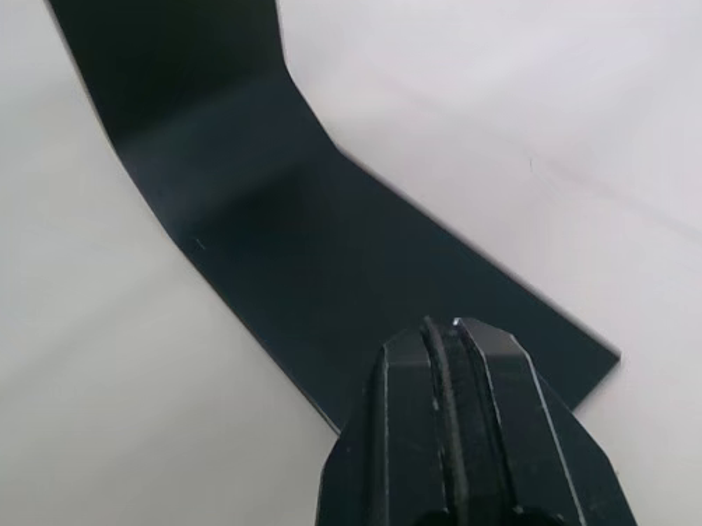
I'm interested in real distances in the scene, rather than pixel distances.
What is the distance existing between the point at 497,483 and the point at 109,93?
0.375 ft

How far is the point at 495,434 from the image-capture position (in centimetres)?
6.1

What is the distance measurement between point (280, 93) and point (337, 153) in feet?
0.072

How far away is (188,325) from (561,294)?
81mm

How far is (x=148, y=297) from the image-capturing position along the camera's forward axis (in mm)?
124

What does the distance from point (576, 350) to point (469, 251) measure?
0.111ft

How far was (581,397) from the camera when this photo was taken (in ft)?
0.336

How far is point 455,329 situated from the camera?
84 millimetres

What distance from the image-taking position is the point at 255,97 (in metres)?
0.147

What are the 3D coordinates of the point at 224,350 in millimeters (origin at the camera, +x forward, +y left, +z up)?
(113, 26, -18)

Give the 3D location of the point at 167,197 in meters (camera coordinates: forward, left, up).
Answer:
(0.140, 0.045, 0.016)

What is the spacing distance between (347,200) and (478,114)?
0.055m

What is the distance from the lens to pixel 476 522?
55 mm

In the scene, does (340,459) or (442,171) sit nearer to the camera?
(340,459)

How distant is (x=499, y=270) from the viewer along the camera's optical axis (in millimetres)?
125

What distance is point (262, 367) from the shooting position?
0.359 ft

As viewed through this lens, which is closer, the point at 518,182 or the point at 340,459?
the point at 340,459

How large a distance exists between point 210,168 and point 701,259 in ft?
0.401

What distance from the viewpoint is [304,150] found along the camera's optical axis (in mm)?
151

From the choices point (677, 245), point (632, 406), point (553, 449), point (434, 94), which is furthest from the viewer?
point (434, 94)

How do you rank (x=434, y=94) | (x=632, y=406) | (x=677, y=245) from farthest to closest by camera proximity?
(x=434, y=94)
(x=677, y=245)
(x=632, y=406)

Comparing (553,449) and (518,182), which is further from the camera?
(518,182)

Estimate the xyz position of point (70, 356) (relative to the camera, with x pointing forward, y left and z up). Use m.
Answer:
(0.116, 0.058, -0.019)
